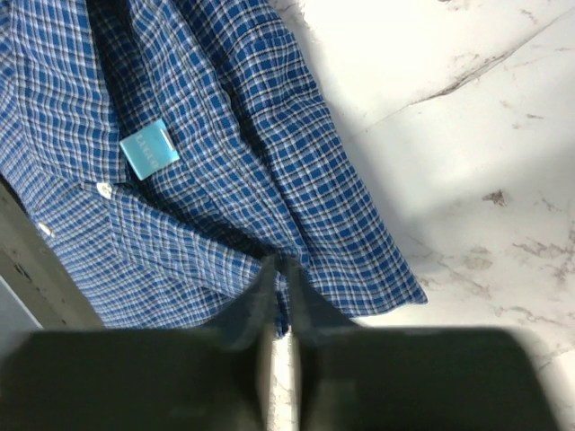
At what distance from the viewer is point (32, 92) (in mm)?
160

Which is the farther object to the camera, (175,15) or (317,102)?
(317,102)

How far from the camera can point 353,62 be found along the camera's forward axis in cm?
15.5

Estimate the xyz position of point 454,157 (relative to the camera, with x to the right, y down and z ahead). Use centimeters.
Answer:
(7.4, -2.6, 15.4)

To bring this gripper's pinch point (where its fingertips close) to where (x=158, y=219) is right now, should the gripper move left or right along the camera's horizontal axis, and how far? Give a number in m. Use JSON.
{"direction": "left", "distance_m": 0.061}

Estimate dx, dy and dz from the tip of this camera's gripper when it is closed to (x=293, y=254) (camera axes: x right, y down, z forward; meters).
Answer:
(0.006, -0.002, 0.021)

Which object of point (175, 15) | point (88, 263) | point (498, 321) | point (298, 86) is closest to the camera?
point (175, 15)

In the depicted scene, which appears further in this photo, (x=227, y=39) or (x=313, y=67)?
(x=313, y=67)

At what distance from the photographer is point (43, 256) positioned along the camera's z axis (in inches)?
12.98

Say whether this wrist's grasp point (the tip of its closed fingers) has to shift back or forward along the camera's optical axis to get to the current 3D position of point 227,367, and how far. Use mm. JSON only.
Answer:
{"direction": "back", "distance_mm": 108}

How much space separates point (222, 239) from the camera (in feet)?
0.604

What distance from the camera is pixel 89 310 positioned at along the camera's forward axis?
337mm

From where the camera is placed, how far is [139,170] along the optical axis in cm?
16.2

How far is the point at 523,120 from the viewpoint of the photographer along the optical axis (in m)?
0.138

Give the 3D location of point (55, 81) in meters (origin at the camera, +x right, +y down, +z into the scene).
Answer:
(-0.102, -0.060, 0.154)

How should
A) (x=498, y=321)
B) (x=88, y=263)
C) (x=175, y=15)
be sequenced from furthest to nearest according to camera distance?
(x=88, y=263), (x=498, y=321), (x=175, y=15)

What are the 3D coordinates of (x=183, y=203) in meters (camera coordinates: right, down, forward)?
(-0.052, -0.007, 0.178)

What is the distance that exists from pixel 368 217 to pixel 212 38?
0.101m

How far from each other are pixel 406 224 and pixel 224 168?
0.093 meters

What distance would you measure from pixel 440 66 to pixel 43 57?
0.547 feet

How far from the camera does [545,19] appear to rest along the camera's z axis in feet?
0.406

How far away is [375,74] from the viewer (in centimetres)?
15.3

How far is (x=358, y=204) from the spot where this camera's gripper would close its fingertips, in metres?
0.043

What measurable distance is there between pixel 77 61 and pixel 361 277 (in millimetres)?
154

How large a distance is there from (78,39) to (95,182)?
6.9 cm

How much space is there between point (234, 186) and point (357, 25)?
87 mm
